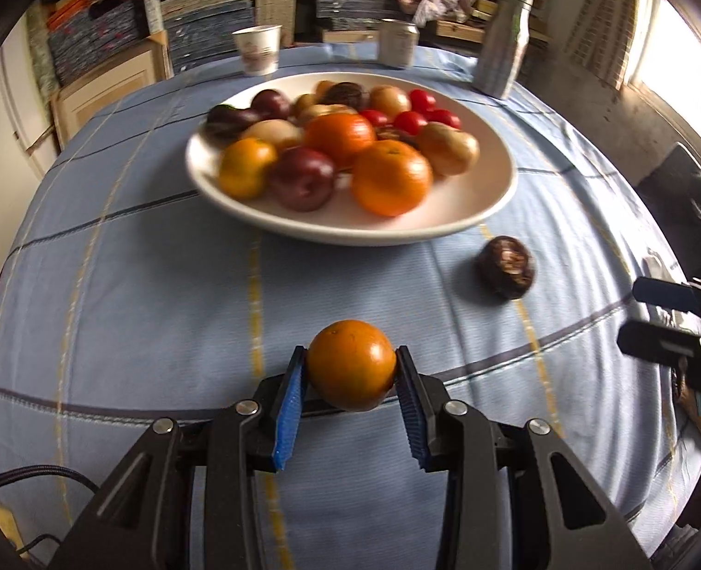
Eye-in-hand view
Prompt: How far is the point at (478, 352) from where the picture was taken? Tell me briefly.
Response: 0.141 meters from the camera.

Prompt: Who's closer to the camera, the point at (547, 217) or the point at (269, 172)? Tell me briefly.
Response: The point at (269, 172), I think.

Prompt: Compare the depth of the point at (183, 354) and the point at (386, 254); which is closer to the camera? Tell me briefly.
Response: It's the point at (183, 354).

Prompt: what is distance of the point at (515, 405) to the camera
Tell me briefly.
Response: The camera is 0.126 meters from the point at (515, 405).

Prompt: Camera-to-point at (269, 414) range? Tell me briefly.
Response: It's 0.077 meters away.

